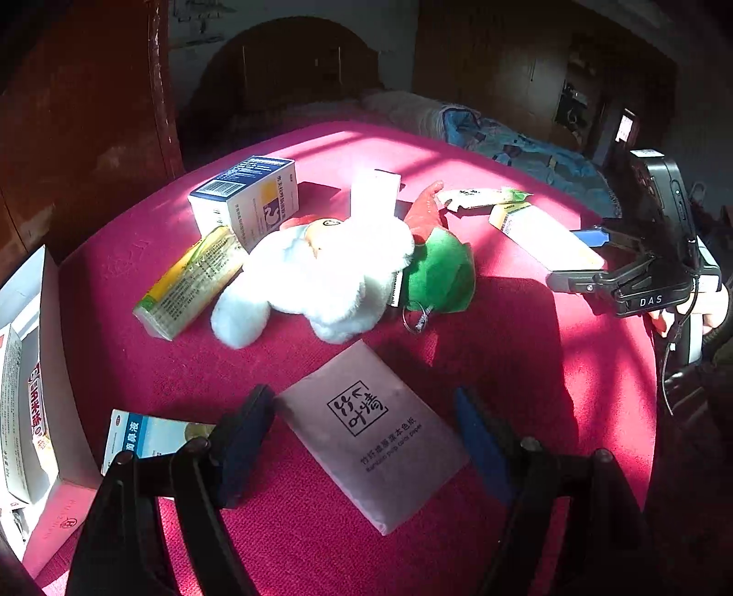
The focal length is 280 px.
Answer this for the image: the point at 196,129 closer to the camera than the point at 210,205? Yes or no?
No
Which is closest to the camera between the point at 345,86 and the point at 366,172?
The point at 366,172
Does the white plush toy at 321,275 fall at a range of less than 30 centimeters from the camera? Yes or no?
Yes
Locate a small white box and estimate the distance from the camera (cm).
374,193, 18.6 centimeters
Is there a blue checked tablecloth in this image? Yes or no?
No
